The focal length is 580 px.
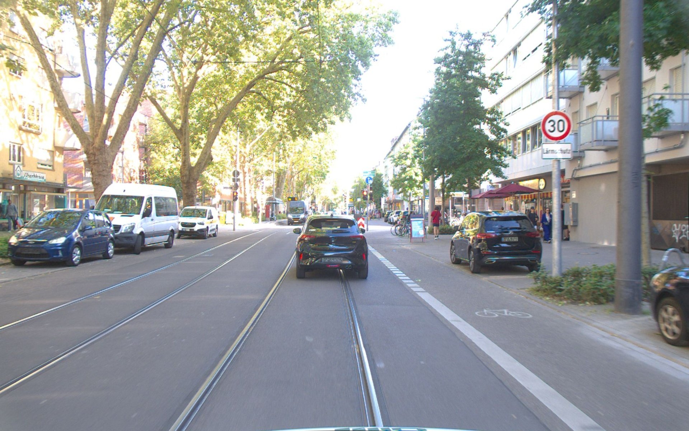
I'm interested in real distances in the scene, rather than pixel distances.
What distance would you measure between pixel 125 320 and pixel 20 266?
10.4 m

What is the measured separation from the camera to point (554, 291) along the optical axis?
11.0 m

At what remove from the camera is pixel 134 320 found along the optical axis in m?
8.29

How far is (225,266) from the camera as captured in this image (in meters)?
16.3

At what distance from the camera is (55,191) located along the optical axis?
43678mm

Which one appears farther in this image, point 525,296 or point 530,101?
point 530,101

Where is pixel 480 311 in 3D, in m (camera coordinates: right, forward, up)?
(2.07, 9.23, -1.51)

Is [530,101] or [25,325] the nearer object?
[25,325]

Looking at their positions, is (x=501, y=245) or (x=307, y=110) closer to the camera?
(x=501, y=245)

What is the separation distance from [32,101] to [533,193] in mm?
33664

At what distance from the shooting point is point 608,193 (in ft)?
79.7

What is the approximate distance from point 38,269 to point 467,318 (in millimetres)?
12673

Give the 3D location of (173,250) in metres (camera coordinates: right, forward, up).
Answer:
(-7.21, 23.68, -1.48)

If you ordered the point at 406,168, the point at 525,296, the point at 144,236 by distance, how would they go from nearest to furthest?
the point at 525,296 → the point at 144,236 → the point at 406,168

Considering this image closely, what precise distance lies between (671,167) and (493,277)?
11.6 m

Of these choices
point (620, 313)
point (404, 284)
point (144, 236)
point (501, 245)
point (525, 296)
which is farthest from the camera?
point (144, 236)

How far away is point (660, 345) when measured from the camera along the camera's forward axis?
693 cm

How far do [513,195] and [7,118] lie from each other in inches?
1253

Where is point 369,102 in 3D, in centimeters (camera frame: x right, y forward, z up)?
(135, 4044, 731)

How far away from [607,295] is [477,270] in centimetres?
507

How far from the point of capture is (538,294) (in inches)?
439

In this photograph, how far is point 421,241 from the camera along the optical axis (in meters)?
29.6

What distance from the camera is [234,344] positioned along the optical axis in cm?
677
